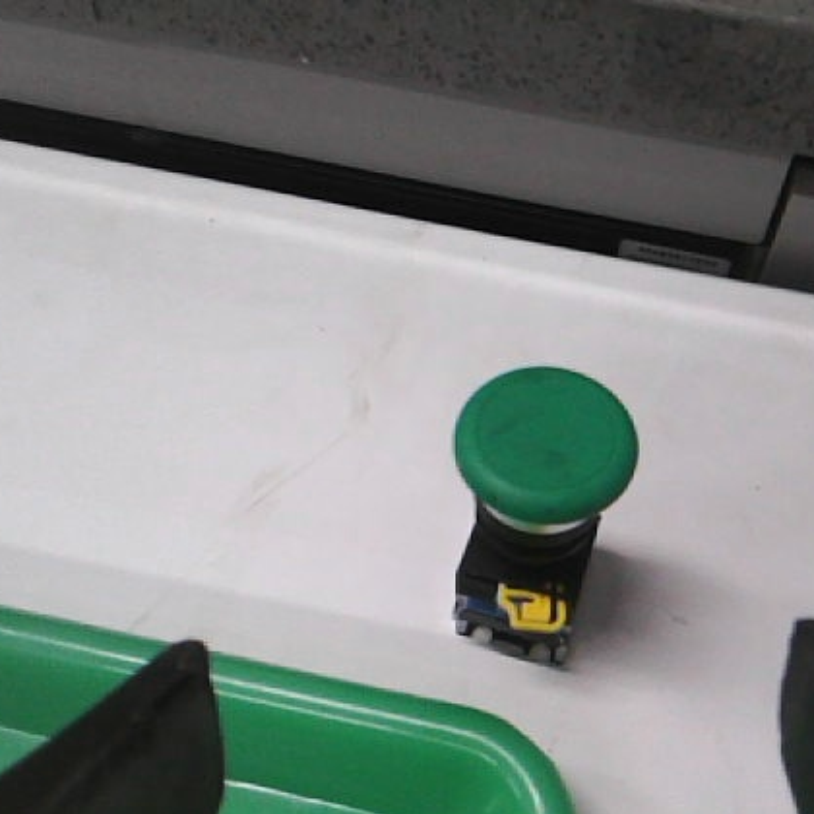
**If arms enter from the left and right edges of the photo and the nearer arm always does the grasp, should the left arm take the green button at (543, 435)?**
No

**If you stood opposite the camera facing the lens, which side is the green button at (543, 435) on, right or left?**
Left

